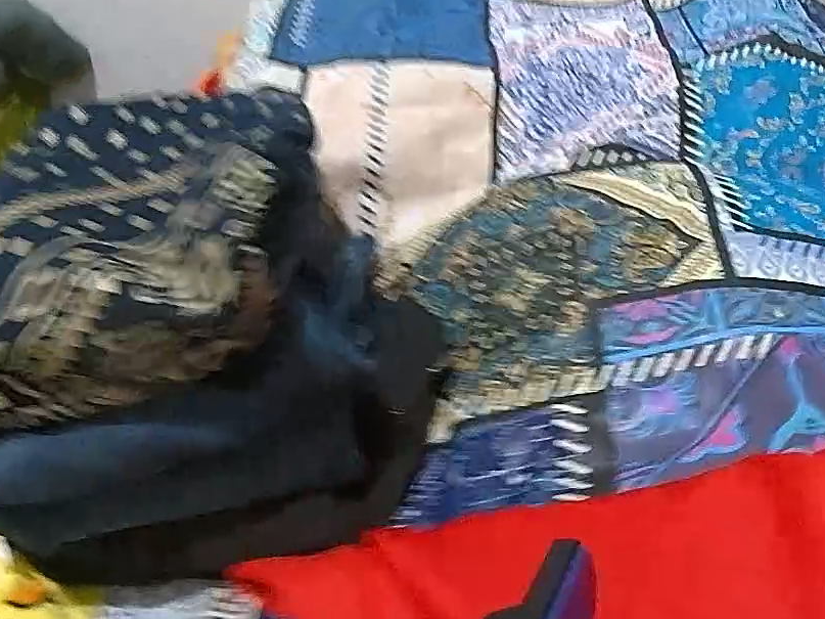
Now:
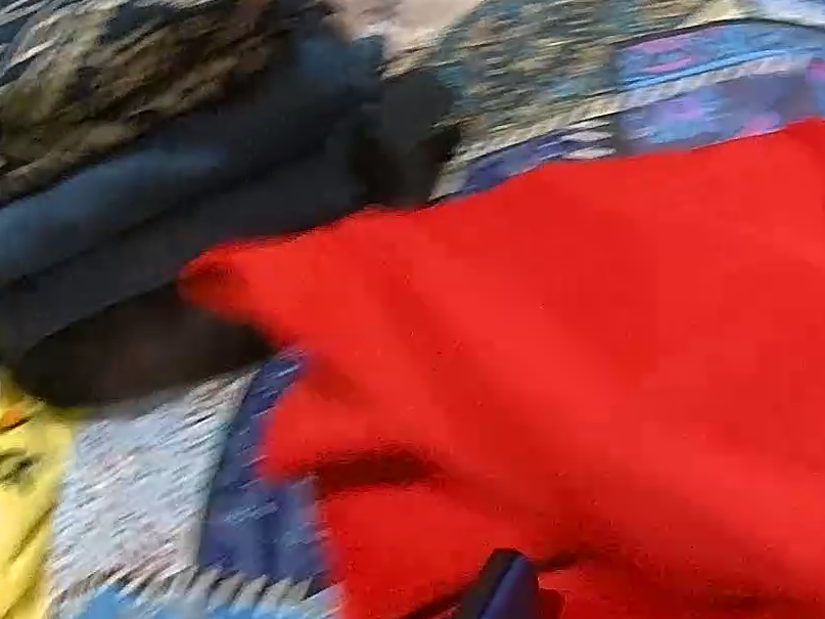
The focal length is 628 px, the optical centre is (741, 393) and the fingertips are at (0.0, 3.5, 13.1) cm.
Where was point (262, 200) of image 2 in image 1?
[270, 463]
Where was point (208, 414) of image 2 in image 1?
out of view
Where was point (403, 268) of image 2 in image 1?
[406, 591]
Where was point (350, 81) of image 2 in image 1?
[347, 363]
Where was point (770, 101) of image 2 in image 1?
[743, 386]
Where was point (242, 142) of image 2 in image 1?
[247, 426]
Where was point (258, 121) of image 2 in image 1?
[261, 403]
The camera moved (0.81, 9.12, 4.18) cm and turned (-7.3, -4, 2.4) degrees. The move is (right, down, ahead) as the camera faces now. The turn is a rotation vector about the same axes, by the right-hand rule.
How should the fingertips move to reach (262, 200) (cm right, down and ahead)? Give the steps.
Match in image 1: (270, 463)
Lens distortion: too large to triangulate
Estimated depth ~ 19.8 cm
Right of the camera ~ -20.2 cm
Down from the camera ~ -8.1 cm
From the fingertips = (right, down, depth) - fingertips = (-20.2, -8.1, 19.8) - (0.0, 3.5, 13.1) = (-20.2, -11.6, 6.7) cm
Between the fingers? no
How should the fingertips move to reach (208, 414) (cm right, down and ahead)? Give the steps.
Match in image 1: out of view, so can't triangulate
Estimated depth ~ 21.7 cm
Right of the camera ~ -25.3 cm
Down from the camera ~ 1.0 cm
From the fingertips = (right, down, depth) - fingertips = (-25.3, 1.0, 21.7) - (0.0, 3.5, 13.1) = (-25.3, -2.5, 8.6) cm
Between the fingers? no
